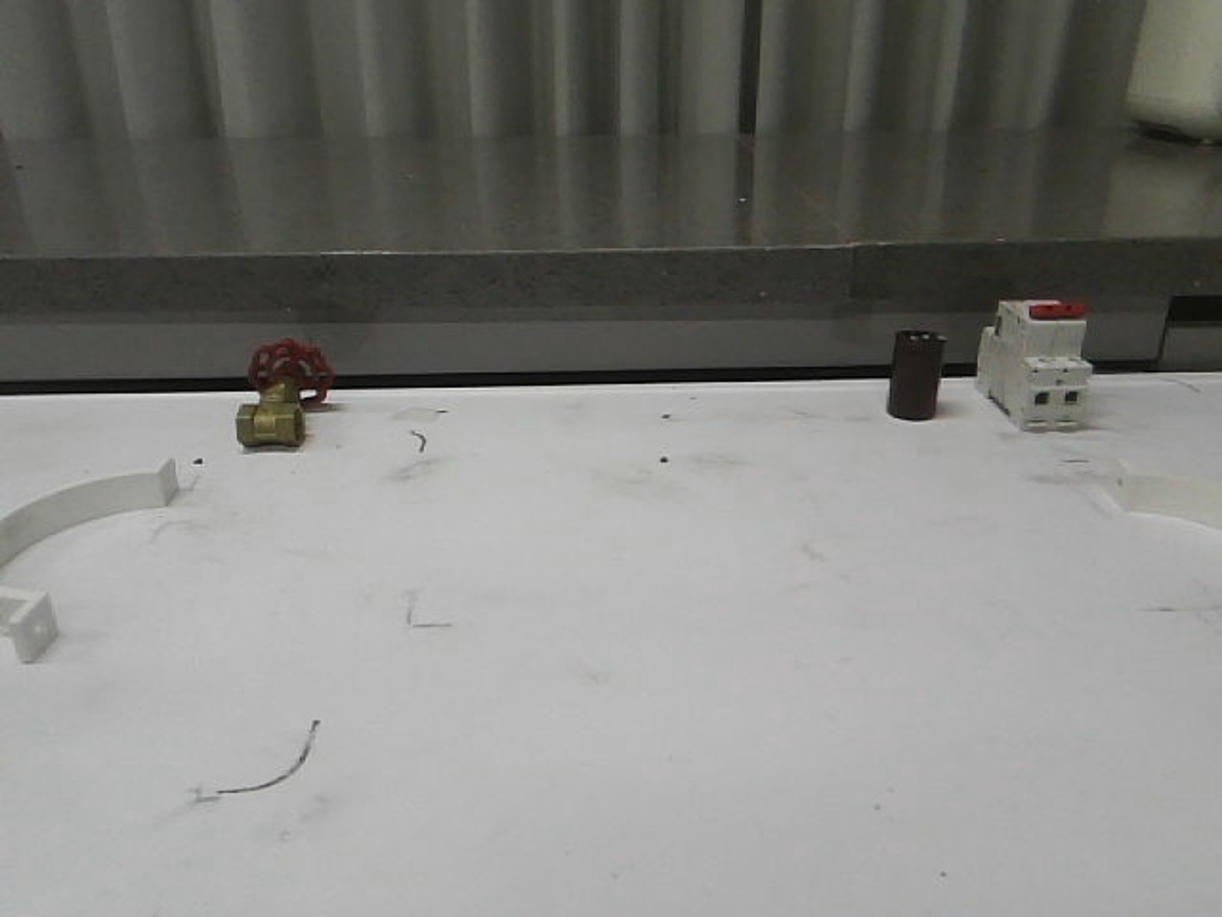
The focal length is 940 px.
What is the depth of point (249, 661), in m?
0.383
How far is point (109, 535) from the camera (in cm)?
47.9
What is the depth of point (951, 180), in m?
1.283
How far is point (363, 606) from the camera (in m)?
0.417
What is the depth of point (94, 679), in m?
0.373
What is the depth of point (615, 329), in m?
0.659
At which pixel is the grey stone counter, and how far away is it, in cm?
(125, 222), 132.6 cm
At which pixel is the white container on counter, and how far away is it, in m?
(1175, 79), 1.014 m
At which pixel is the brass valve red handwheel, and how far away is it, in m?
(293, 375), 0.600 m
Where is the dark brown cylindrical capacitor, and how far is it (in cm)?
(917, 358), 57.5 cm
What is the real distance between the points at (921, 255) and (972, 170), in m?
0.807
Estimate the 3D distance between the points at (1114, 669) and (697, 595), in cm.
16.9
